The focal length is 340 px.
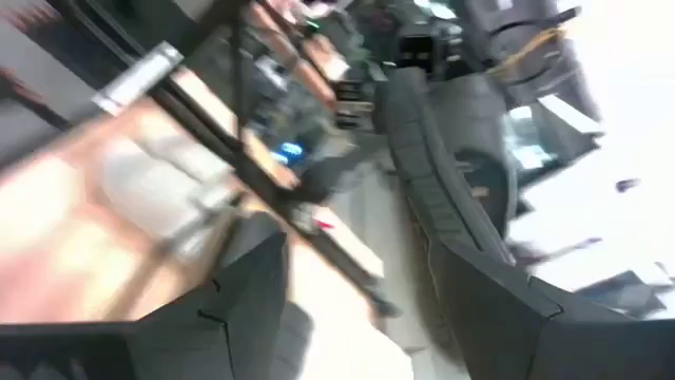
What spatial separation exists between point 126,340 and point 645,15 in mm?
4204

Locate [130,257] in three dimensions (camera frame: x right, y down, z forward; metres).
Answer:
(-0.268, 0.092, 0.444)

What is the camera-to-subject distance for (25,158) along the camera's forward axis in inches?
15.83

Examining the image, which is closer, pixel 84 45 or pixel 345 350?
pixel 345 350

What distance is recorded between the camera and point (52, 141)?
0.439 metres

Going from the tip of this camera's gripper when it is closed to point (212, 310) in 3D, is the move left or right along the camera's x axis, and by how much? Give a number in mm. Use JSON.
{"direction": "left", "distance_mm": 32}

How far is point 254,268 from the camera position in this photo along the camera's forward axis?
0.257ft

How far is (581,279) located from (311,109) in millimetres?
4056

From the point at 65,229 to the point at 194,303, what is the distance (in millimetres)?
442

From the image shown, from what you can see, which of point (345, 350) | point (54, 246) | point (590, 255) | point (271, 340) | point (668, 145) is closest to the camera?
point (271, 340)

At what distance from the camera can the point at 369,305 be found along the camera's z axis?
89.5cm

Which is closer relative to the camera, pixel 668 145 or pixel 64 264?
pixel 64 264

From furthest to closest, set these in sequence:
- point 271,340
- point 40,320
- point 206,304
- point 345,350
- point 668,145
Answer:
1. point 668,145
2. point 345,350
3. point 40,320
4. point 271,340
5. point 206,304

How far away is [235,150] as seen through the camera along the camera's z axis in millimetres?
696

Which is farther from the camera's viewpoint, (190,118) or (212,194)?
(190,118)

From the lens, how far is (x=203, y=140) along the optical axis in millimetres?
678

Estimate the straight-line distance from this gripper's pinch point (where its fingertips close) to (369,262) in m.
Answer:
0.933

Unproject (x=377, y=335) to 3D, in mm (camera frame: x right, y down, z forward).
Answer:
(66, 235, 541)

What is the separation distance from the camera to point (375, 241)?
344.7 cm

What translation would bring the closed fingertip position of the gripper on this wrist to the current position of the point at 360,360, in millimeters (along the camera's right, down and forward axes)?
(23, 216, 351)

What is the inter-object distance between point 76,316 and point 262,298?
0.399m

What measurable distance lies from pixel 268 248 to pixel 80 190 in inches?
18.24

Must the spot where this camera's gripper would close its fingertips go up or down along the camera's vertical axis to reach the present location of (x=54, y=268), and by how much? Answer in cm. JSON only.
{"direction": "down", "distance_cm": 7.0}

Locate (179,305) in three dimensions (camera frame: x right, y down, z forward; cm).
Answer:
(-2.9, 2.2, 6.3)

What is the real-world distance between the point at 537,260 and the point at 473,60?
4.687m

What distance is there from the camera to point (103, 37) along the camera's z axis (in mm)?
588

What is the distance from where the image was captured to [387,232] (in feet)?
12.672
